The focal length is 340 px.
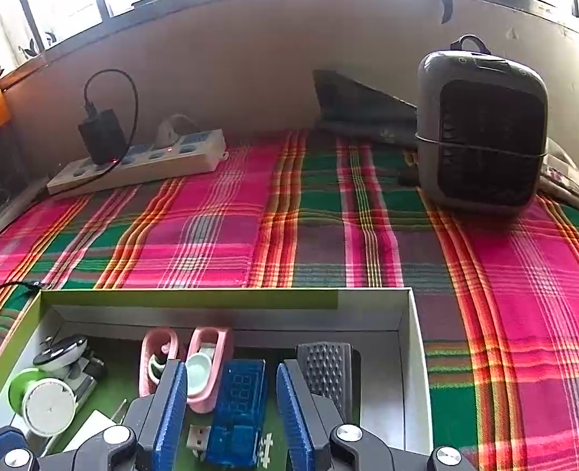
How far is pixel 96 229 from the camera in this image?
0.31 meters

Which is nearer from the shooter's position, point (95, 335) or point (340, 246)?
point (95, 335)

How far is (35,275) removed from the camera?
0.867 feet

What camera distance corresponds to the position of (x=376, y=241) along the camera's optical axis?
248mm

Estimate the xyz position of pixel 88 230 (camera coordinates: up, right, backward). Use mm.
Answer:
(11, -213, -316)

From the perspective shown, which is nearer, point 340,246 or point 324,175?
point 340,246

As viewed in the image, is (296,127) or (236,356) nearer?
(236,356)

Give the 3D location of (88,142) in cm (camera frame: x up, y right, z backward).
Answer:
(13.1, -25.3, -37.3)

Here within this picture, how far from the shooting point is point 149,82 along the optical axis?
0.42 meters

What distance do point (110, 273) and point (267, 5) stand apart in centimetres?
36.0

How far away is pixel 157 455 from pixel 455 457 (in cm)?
7.6

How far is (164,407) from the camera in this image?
81 mm

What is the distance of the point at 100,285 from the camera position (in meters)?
0.24

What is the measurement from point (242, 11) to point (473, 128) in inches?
12.05

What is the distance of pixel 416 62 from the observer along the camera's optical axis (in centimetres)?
37.0

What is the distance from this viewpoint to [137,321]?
194 millimetres

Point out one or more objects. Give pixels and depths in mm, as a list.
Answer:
- pink clips [212, 356]: 158 mm
- tray [415, 373]: 137 mm
- blue USB meter [238, 414]: 137 mm

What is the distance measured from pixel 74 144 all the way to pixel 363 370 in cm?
55.5
